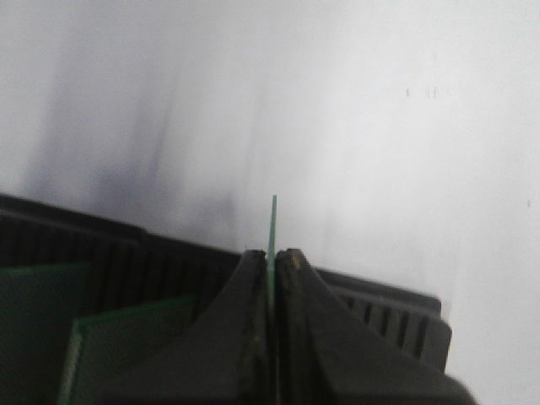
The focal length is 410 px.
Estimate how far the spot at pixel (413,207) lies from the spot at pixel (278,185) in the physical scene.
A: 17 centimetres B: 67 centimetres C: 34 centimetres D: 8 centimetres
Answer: D
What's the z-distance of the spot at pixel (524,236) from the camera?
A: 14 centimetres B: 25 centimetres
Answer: B
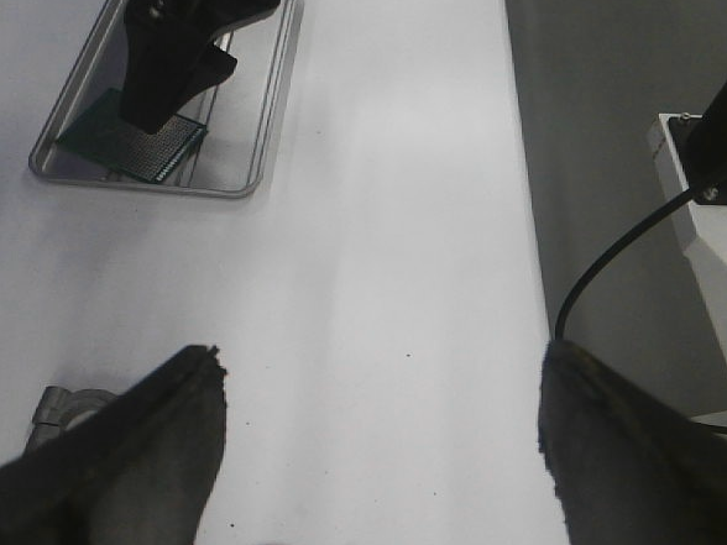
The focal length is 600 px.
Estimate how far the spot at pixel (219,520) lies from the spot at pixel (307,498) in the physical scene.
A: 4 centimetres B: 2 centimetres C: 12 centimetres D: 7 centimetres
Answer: A
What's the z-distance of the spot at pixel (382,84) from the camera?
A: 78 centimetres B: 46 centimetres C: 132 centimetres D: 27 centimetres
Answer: B
